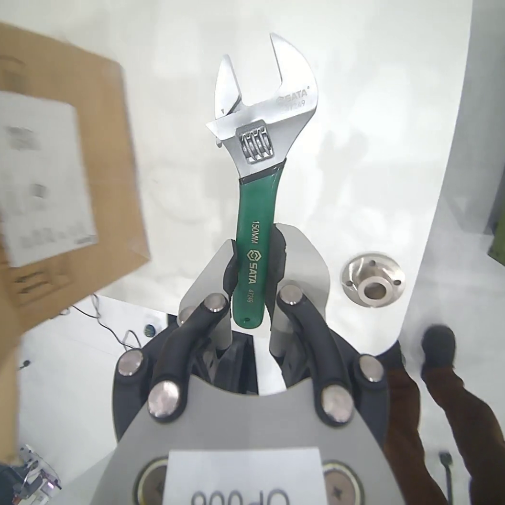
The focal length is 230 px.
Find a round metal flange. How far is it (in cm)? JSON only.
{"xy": [372, 286], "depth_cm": 21.0}
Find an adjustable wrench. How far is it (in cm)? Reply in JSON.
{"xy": [258, 158], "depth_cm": 10.3}
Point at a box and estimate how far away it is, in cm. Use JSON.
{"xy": [30, 190], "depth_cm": 17.2}
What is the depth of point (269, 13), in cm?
19.2
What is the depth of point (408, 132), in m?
0.180
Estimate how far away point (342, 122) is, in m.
0.195
